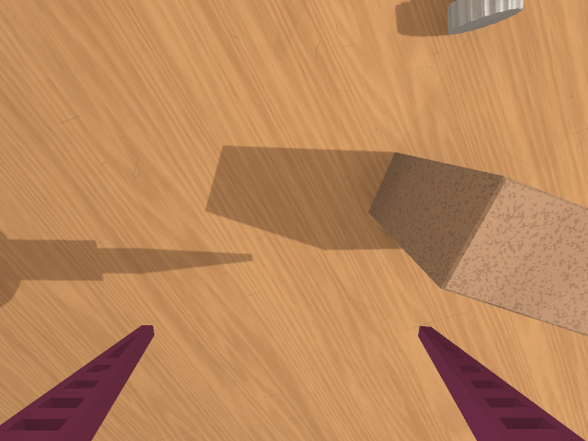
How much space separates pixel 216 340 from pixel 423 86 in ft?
0.662

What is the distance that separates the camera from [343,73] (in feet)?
0.502

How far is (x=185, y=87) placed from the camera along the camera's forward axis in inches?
6.07

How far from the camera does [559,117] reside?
161 millimetres

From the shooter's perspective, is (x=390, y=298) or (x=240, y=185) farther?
(x=390, y=298)

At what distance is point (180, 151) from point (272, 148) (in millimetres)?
51

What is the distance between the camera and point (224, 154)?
16.5 cm

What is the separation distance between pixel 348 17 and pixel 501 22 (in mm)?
77

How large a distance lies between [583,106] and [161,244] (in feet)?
0.829

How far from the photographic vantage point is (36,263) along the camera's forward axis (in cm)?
18.3

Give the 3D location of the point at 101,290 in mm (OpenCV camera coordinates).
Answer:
(-124, 45, 189)

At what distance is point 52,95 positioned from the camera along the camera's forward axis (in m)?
0.154

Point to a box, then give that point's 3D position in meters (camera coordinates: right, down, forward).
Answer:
(490,238), at (0.057, 0.005, 0.086)

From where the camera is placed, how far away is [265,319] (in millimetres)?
197

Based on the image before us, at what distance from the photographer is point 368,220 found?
17.7 centimetres

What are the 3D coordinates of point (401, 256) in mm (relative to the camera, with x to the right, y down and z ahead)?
(68, 23, 185)

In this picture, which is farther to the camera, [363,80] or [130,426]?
[130,426]
